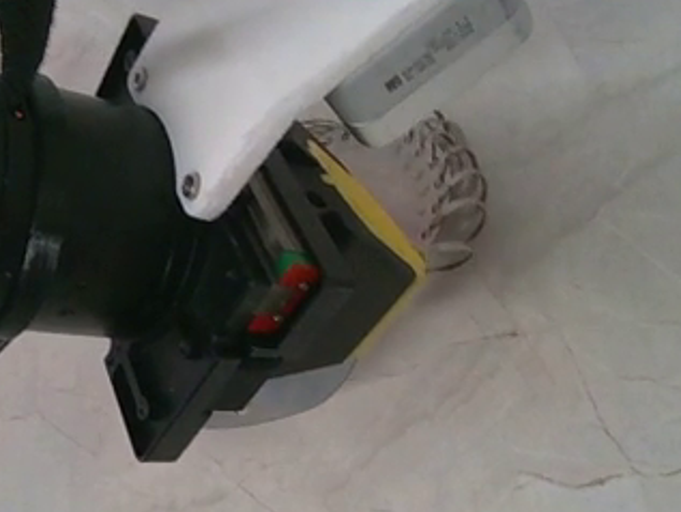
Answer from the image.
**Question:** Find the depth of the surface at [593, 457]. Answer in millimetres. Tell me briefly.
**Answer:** From the lens, the surface at [593, 457] is about 252 millimetres away.

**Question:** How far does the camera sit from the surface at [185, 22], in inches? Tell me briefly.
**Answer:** The z-distance from the camera to the surface at [185, 22] is 7.5 inches.

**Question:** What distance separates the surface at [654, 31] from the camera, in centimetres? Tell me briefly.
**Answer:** The distance from the camera to the surface at [654, 31] is 29.4 centimetres.

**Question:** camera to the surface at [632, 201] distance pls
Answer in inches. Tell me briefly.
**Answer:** Relative to the camera, the surface at [632, 201] sits at a depth of 10.9 inches.

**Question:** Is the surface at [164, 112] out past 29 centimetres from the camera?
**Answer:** No

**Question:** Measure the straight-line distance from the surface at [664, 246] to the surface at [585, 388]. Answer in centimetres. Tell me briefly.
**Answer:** distance from the surface at [664, 246] to the surface at [585, 388] is roughly 4.7 centimetres

